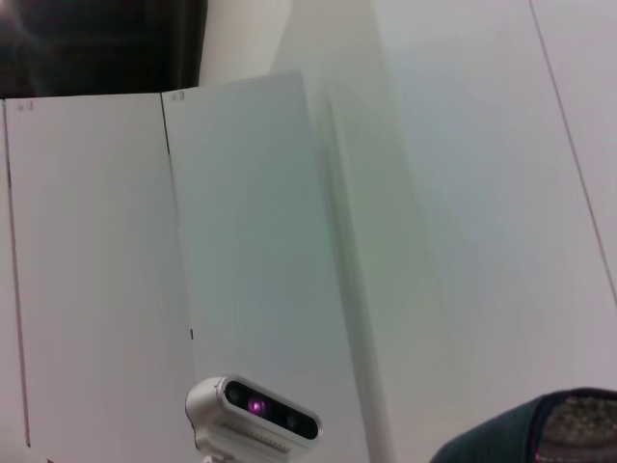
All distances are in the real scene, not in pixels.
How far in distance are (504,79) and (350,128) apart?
587 millimetres

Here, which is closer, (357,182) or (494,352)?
(494,352)

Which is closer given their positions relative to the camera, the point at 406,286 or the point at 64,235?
the point at 406,286

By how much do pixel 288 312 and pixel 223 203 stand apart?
316mm

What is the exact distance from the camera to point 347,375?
4.505ft

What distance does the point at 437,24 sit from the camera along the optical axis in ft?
2.886

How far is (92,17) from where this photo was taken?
3.914 metres

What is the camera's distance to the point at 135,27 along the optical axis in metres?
4.046

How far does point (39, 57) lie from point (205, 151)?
10.709 feet

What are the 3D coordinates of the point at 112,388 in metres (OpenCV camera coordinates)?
(-0.465, 0.354, 1.349)

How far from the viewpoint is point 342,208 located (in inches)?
55.91

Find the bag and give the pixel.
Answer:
(549,424)

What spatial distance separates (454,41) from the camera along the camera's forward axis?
0.838 meters

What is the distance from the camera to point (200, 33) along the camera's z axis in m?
3.650

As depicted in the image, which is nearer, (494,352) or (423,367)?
(494,352)

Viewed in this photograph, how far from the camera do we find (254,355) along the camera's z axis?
138.0 centimetres

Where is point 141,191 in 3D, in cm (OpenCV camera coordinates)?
(-43.0, -10.5, 144.6)

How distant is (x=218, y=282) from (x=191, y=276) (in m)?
0.067
